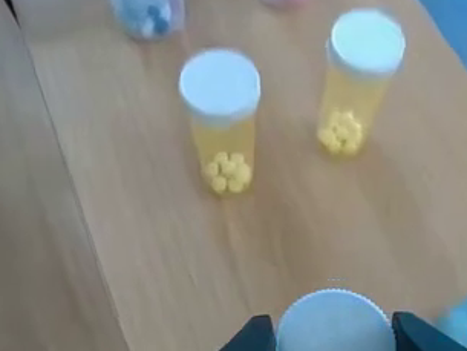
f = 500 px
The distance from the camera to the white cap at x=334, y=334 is 10.0cm.
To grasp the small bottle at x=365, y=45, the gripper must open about 2.3cm.
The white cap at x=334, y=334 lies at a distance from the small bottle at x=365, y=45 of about 11.4cm.
